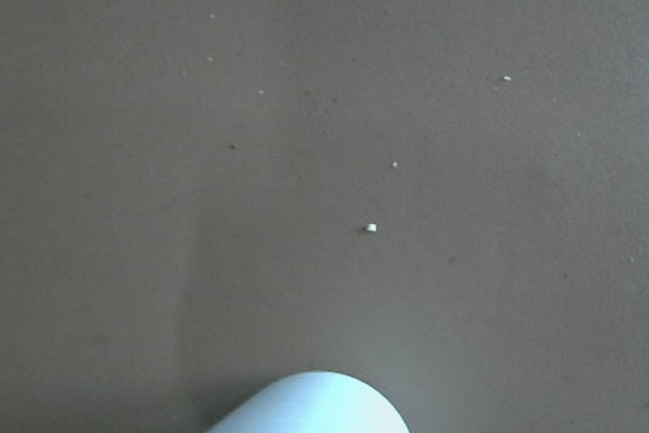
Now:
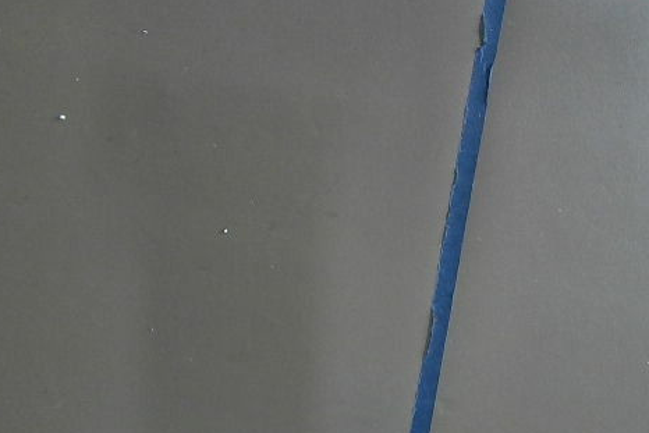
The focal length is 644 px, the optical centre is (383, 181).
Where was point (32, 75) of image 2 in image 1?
[321, 163]
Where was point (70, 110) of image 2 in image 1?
[385, 216]
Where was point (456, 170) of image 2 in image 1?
out of view
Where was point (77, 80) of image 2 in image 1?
[395, 165]
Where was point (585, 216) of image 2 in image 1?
out of view
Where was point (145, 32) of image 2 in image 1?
[508, 80]
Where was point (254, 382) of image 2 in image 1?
out of view
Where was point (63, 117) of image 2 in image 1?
[373, 228]
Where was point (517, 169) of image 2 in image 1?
out of view
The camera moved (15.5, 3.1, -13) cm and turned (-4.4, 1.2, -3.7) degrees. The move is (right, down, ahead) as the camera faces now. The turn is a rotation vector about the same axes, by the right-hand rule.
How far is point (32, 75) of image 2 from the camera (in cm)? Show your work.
In image 1: (321, 163)
Lens distortion: small
With the camera's turn undone = (321, 163) rotated by (4.4, -1.2, 3.7) degrees = (310, 109)
Parallax in x = 310 - 32 = 278 px
Pixels from centre = 310 - 383 = -73 px
Depth = (focal length · move right - pixels from centre · move ahead) / parallax = (644 · 15.5 - (-73) · (-13)) / 278 = (9982 - 949) / 278 = 9033 / 278 = 32.5 cm
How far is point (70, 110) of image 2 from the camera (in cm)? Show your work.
In image 1: (385, 216)
Lens distortion: small
With the camera's turn undone = (385, 216) rotated by (4.4, -1.2, 3.7) degrees = (371, 166)
Parallax in x = 371 - 70 = 301 px
Pixels from centre = 371 - 383 = -12 px
Depth = (focal length · move right - pixels from centre · move ahead) / parallax = (644 · 15.5 - (-12) · (-13)) / 301 = (9982 - 156) / 301 = 9826 / 301 = 32.6 cm
